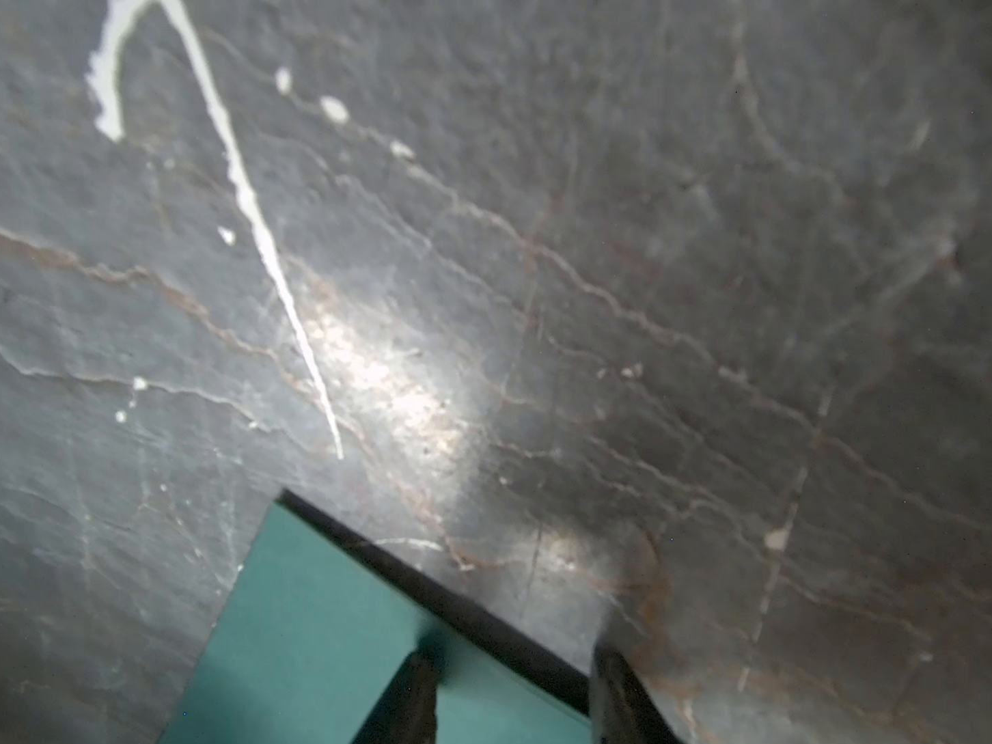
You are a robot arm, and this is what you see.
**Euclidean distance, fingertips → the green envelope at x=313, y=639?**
47 millimeters

